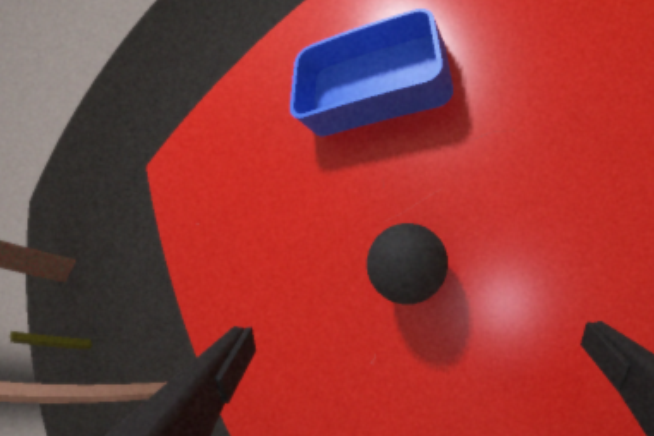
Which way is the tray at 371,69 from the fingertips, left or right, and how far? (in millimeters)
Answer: 23 millimeters to the left
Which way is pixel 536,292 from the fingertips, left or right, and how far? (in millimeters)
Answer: 74 millimeters to the right
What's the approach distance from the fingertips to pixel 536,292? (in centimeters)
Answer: 8.4 centimeters
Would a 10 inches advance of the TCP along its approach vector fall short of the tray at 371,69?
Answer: no
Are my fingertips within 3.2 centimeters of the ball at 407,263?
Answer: no
